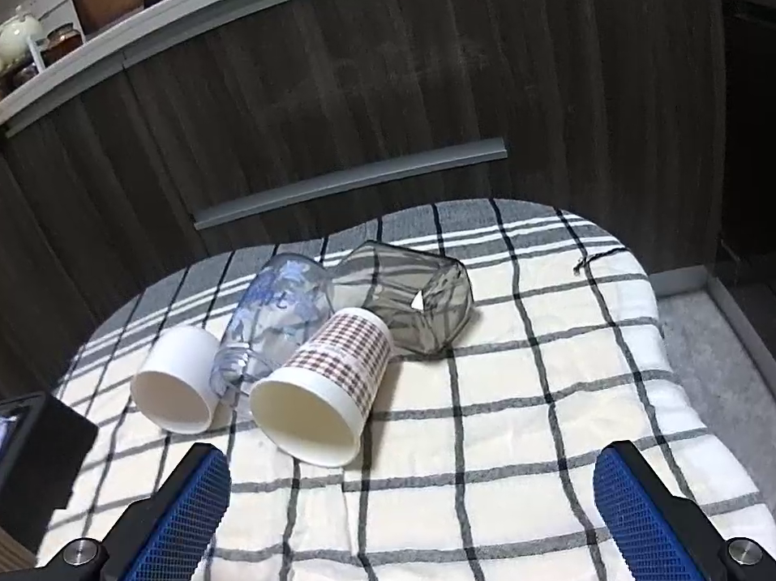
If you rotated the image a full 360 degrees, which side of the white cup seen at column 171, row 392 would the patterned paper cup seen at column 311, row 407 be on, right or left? Right
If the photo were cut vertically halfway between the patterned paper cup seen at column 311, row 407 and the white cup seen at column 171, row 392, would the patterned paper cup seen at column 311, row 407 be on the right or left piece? Right
